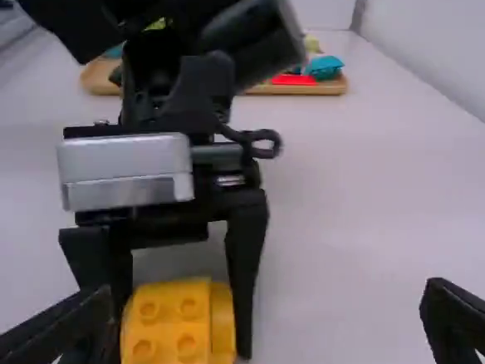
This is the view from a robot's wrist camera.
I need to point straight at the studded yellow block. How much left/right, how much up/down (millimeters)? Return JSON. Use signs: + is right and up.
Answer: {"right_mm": -40, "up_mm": -49}
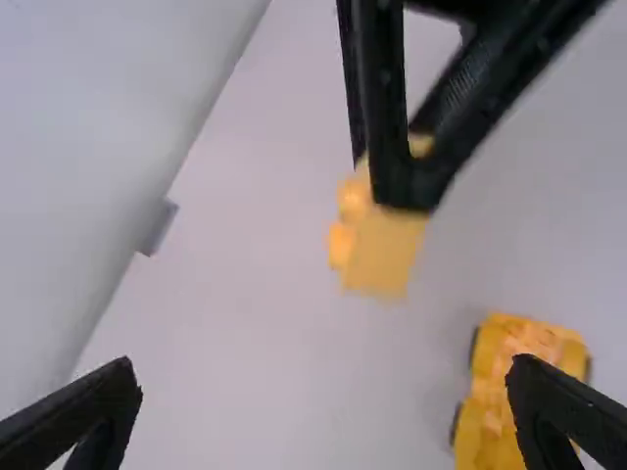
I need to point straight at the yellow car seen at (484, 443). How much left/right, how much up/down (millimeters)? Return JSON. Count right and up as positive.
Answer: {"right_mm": 89, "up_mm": -120}
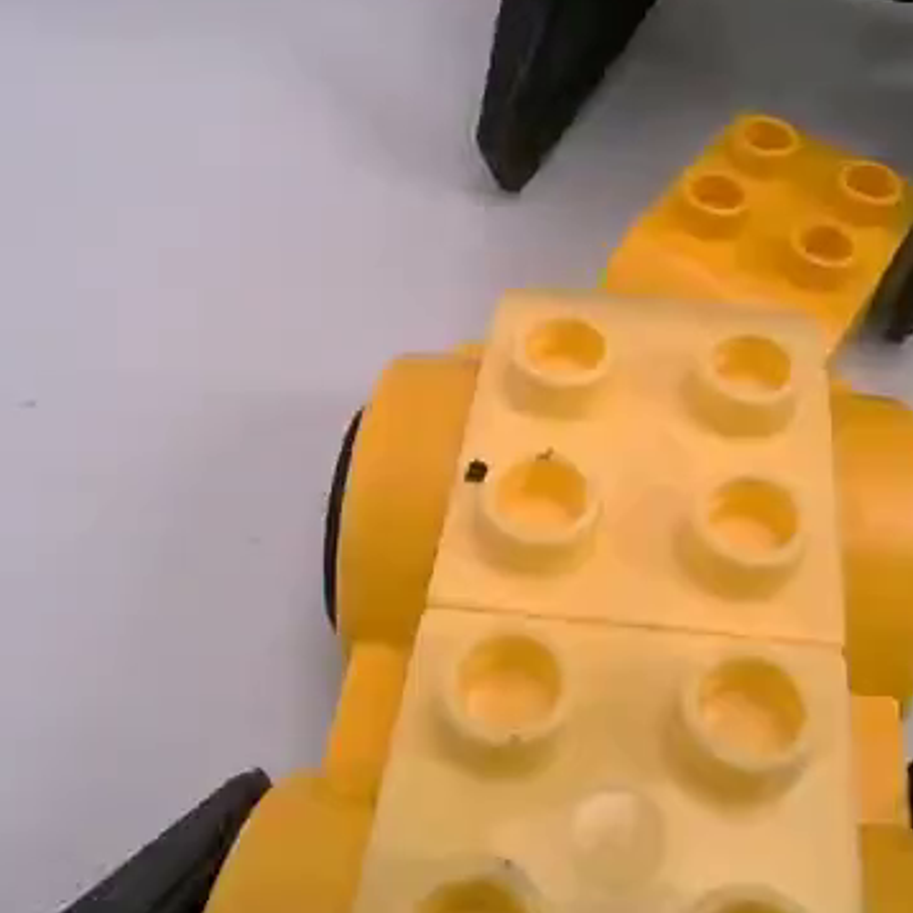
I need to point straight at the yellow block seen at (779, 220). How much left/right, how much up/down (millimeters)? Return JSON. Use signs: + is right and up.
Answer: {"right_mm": 26, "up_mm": 42}
